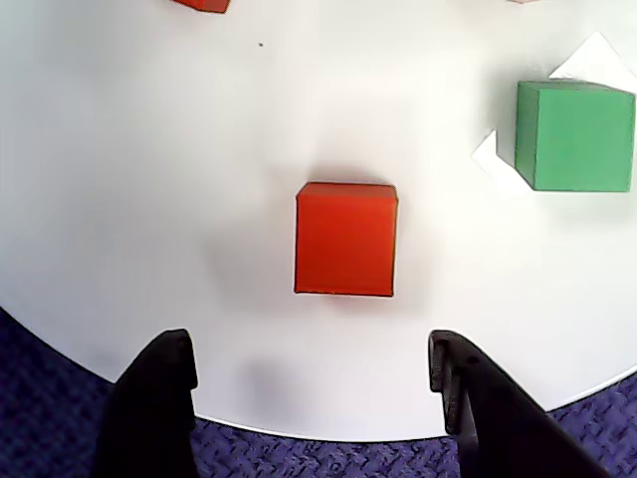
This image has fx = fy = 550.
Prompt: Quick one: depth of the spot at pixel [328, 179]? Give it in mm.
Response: 139 millimetres

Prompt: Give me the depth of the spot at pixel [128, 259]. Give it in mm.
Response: 143 millimetres

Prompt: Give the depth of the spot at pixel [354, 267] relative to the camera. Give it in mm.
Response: 127 millimetres

